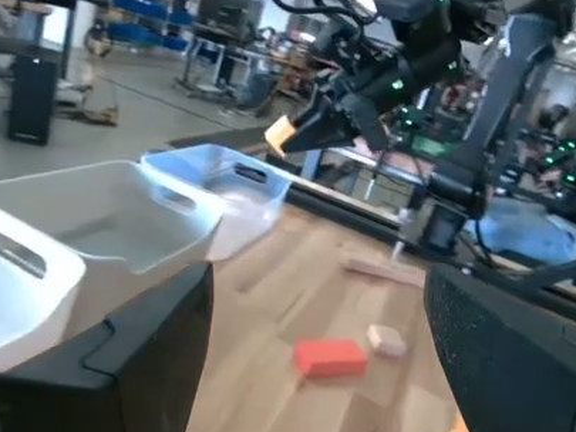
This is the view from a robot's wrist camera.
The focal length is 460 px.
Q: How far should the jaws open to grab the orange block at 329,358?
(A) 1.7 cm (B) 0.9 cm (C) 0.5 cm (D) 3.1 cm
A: (D) 3.1 cm
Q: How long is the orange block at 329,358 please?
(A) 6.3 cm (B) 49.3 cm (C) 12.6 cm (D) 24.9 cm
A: (A) 6.3 cm
